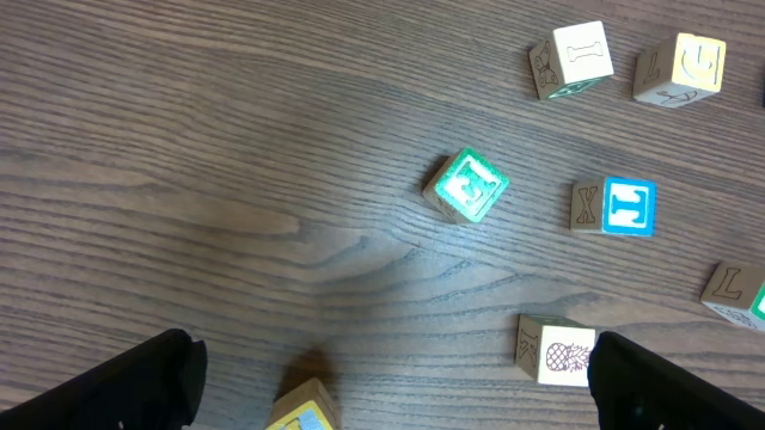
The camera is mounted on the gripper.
Sideways move to line up with the blue-faced cube seen at x=612, y=201, please.
Answer:
12.5 cm to the right.
Is the target, the green-faced cube seen at x=466, y=186, left or right of where the fingers are?
Answer:
Right.
You're trying to reach the pineapple cube seen at x=556, y=341. Move left or right?
Answer:
Right.
What's the remaining forward stroke to the green-faced cube seen at x=466, y=186?
Answer:
11.7 cm.
